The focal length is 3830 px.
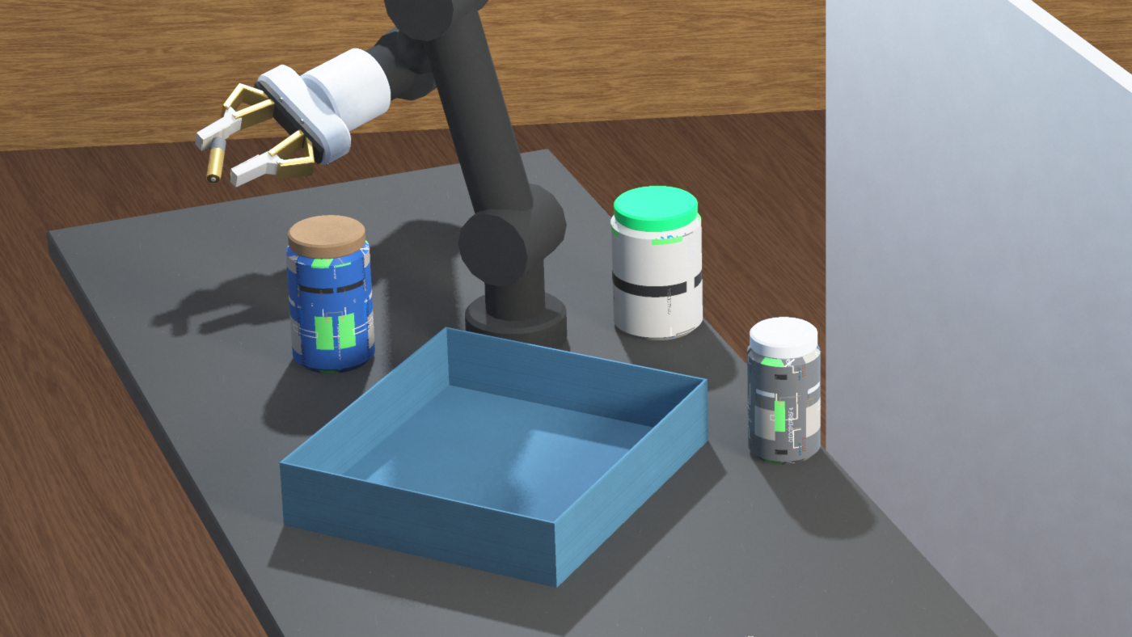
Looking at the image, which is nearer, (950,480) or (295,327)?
(295,327)

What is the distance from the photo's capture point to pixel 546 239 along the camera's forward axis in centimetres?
366.8

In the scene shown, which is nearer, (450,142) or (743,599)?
(743,599)

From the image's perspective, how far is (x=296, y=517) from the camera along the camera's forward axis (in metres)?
3.397

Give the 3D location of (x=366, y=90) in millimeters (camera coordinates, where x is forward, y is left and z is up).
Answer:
(3871, 201, 231)

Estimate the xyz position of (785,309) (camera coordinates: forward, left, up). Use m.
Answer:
(5.792, -0.332, 0.014)

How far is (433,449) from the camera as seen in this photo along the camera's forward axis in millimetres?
3525

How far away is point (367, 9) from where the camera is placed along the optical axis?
20.916 ft

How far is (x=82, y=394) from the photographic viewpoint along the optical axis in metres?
5.598

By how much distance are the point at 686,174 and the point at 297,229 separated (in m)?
2.656

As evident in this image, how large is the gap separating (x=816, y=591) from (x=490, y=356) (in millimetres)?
483

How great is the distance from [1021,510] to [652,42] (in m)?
2.591

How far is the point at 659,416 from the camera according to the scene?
139.53 inches

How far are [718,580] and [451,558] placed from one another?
234 millimetres

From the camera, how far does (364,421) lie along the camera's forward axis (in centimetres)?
350.4

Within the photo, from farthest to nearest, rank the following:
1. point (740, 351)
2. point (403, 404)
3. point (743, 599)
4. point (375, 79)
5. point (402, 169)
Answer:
point (402, 169), point (740, 351), point (375, 79), point (403, 404), point (743, 599)

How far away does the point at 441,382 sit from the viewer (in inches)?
142.91

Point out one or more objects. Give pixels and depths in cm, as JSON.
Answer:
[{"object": "battery", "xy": [216, 160], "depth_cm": 380.8}]
